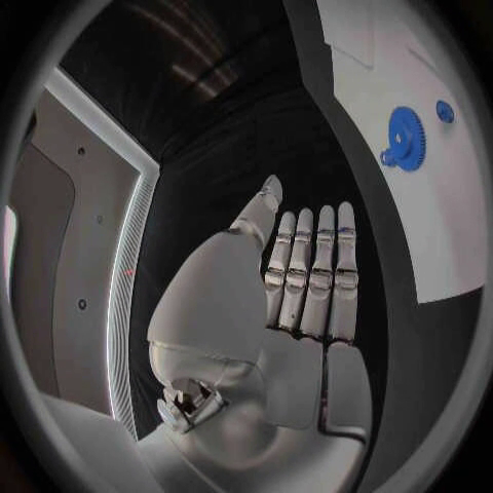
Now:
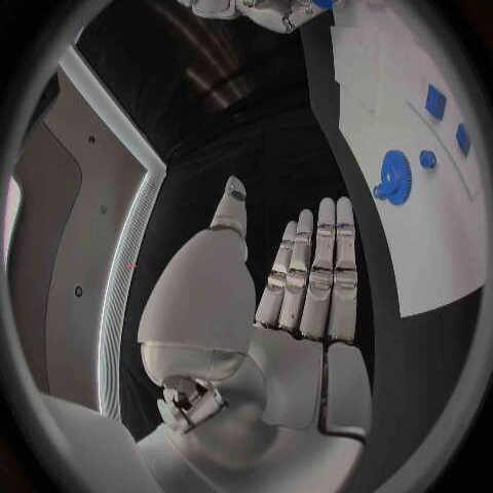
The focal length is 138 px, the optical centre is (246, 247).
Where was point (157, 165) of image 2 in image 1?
[150, 166]
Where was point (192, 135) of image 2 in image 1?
[182, 130]
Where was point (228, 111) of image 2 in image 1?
[217, 100]
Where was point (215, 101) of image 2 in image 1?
[202, 92]
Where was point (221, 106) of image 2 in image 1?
[209, 96]
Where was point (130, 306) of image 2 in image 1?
[135, 310]
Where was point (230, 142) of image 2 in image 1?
[222, 132]
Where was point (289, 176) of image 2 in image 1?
[284, 158]
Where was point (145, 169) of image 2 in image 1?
[138, 172]
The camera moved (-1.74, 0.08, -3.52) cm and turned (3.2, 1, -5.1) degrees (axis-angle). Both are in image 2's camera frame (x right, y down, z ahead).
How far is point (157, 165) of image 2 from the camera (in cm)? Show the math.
Same point in image 1: (150, 166)
Lens distortion: too large to triangulate
Estimated depth ≈ 148.0 cm
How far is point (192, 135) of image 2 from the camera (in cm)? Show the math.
Same point in image 1: (182, 130)
Lens distortion: too large to triangulate
Estimated depth ≈ 132.5 cm
